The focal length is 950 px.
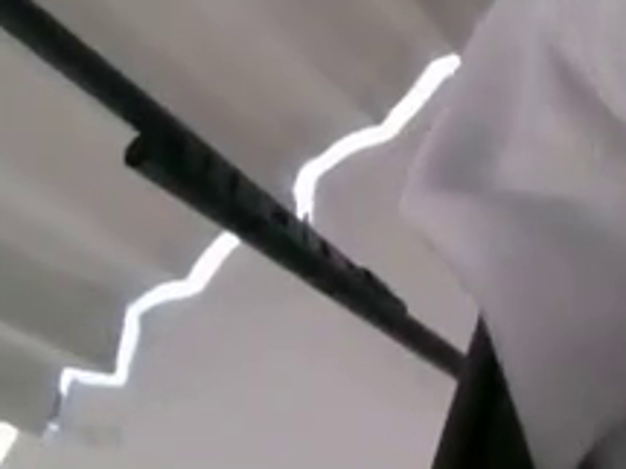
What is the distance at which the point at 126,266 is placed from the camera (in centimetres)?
165.1

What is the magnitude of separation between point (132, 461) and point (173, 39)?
677 mm

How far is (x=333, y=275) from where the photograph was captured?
713 mm

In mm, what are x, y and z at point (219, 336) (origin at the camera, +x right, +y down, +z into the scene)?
(-143, 169, 1605)

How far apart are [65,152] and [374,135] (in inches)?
18.51

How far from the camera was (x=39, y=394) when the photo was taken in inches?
67.61

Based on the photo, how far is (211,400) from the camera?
61.07 inches

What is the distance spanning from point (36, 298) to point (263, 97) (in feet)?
1.580

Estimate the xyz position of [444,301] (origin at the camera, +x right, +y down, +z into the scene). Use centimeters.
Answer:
(19.2, 9.7, 135.2)

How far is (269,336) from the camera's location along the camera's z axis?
1.539 metres

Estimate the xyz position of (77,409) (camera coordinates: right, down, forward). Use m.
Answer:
(-0.395, 0.305, 1.728)

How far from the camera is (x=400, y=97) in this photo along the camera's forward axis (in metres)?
1.566

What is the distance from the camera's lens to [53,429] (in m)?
1.733

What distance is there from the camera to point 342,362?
1.425 m

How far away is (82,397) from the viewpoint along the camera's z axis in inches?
68.12
